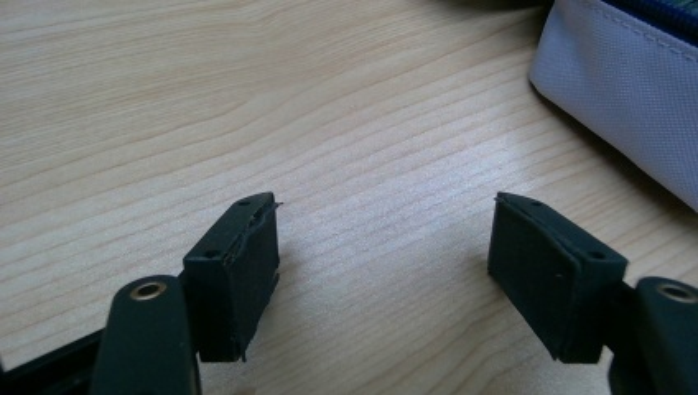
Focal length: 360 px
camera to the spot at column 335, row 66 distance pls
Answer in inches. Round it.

Roughly 6 in

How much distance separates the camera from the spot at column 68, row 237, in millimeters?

Roughly 110 mm

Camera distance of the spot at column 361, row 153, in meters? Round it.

Roughly 0.13 m

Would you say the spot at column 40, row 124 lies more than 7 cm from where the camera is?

Yes

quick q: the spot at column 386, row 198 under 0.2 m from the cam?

Yes

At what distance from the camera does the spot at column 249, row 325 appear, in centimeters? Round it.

Roughly 7 cm

